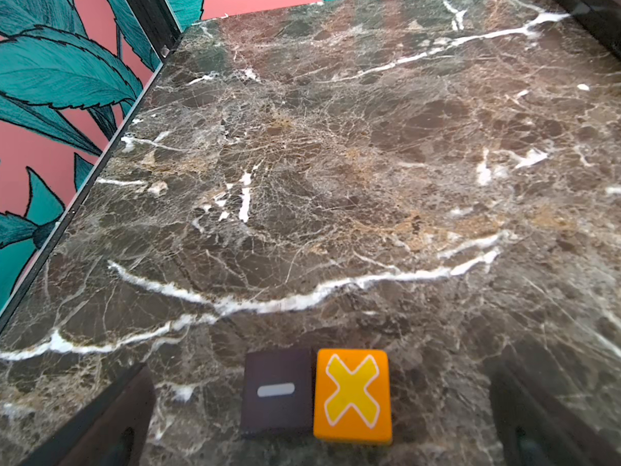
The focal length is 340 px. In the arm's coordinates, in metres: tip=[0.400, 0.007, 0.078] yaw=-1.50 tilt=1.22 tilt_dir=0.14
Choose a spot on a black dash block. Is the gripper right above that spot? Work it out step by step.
Black dash block: pixel (276, 392)
Going straight down, the gripper lands at: (342, 414)
Error right in the image ≈ -0.027 m
Error up in the image ≈ 0.009 m
Image right, in the arm's axes = (cos(yaw), sin(yaw)) = (cos(-1.50), sin(-1.50)) = (0.071, -0.997)
Image up, in the arm's axes = (-sin(yaw), cos(yaw)) = (0.997, 0.071)
Move = error right × image right + error up × image up = -0.027 × (0.071, -0.997) + 0.009 × (0.997, 0.071) = (0.007, 0.028) m
Target = tip + move = (0.400, 0.007) + (0.007, 0.028) = (0.407, 0.035) m
Length of the move = √(0.007² + 0.028²) = 0.029 m
Lined up (within 0.02 m)? 0.029 ≥ 0.02, so no
